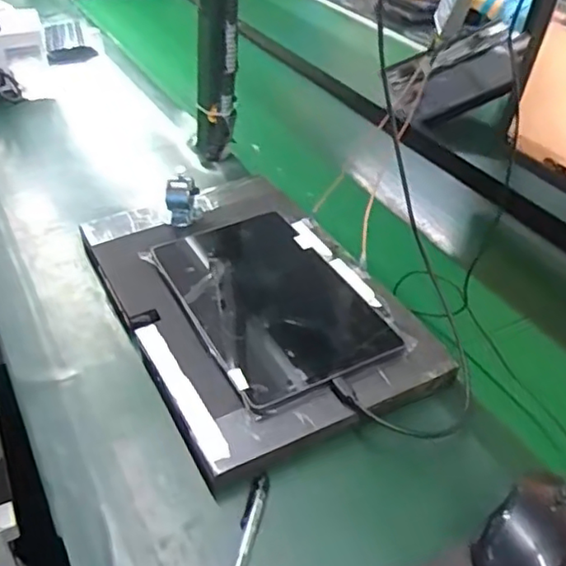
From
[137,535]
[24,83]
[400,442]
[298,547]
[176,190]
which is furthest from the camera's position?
[24,83]

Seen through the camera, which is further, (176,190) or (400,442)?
(176,190)

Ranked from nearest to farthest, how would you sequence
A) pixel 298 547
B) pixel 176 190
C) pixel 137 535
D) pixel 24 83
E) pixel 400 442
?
pixel 137 535 → pixel 298 547 → pixel 400 442 → pixel 176 190 → pixel 24 83

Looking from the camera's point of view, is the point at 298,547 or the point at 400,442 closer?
the point at 298,547

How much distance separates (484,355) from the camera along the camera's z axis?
2.164ft

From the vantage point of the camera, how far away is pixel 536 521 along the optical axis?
45.5 cm

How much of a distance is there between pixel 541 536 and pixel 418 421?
15.3 centimetres

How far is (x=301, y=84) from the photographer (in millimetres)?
1122

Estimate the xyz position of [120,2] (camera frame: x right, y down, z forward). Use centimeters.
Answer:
(-39.1, -67.8, 143.1)

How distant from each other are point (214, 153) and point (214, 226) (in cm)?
21.4

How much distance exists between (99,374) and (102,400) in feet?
0.098

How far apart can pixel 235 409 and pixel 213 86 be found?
1.578 ft

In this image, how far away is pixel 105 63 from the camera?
1136 mm

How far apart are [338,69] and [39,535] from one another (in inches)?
52.34

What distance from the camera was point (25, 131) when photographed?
91.1 cm

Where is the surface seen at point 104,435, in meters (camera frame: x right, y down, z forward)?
(-0.160, 0.136, 0.540)

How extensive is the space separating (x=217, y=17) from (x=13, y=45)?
0.428 m

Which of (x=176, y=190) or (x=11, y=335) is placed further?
(x=176, y=190)

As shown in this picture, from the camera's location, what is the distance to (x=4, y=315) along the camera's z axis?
620 mm

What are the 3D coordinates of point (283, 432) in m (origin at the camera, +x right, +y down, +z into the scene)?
(0.000, 0.127, 0.523)

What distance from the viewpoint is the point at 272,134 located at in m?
1.008

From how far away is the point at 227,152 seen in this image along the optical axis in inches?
35.46

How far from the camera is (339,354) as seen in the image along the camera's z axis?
572mm
